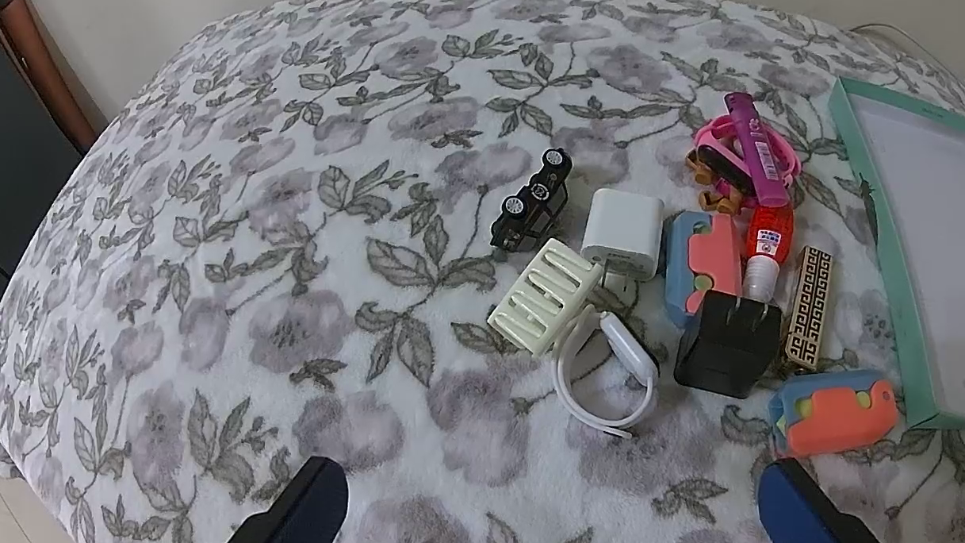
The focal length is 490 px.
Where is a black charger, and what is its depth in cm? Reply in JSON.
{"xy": [727, 349], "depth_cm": 20.4}
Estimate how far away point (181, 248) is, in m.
0.314
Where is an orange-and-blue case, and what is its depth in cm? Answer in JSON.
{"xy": [838, 413], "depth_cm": 21.1}
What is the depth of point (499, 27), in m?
0.418
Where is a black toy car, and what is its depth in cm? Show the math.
Location: (533, 202)
Edges: (517, 193), (560, 214)
Apparent size = √((560 - 517)² + (214 - 193)²) = 48 px
Actual size ≈ 2.8 cm
Depth = focal length · actual size / apparent size = 490 · 2.8 / 48 = 28.6 cm
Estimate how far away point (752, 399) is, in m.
0.238
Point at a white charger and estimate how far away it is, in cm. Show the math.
Location: (622, 234)
Edges: (616, 273), (632, 192)
Apparent size = √((632 - 616)² + (273 - 192)²) = 83 px
Actual size ≈ 4.8 cm
Depth = focal length · actual size / apparent size = 490 · 4.8 / 83 = 28.3 cm
